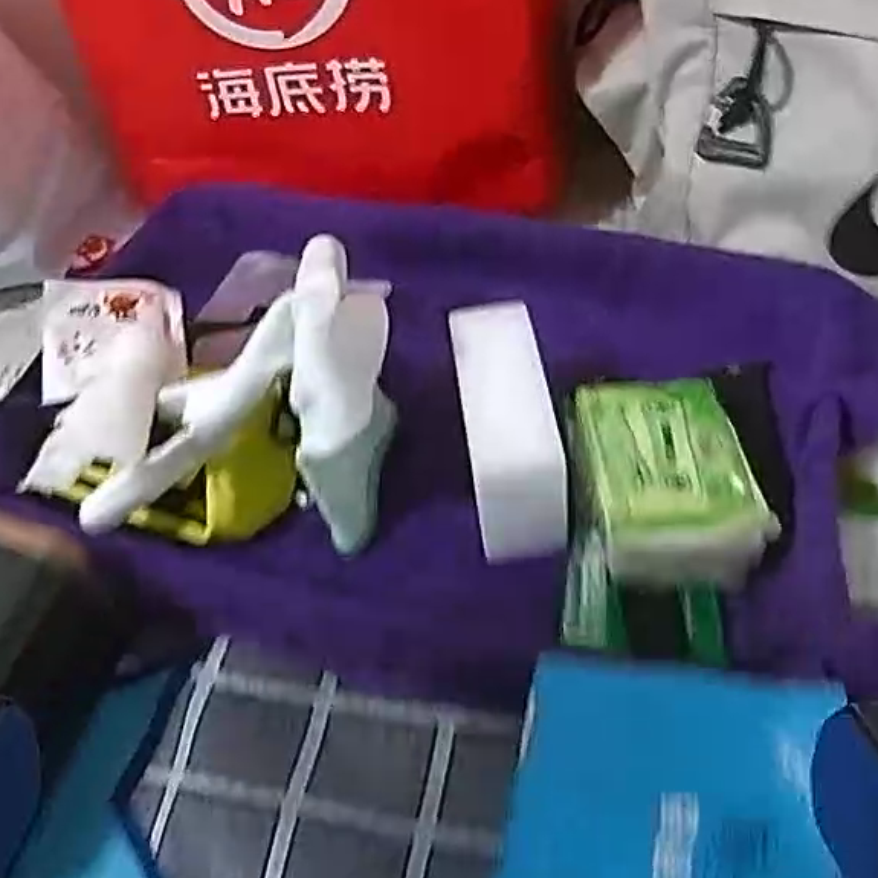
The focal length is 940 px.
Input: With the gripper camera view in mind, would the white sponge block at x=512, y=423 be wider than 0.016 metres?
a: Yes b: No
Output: a
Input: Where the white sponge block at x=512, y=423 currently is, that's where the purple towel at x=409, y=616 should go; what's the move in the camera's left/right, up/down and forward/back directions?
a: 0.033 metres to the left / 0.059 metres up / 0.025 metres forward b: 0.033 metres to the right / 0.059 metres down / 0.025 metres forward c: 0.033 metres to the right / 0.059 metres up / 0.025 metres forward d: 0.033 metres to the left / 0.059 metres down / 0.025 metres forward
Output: c
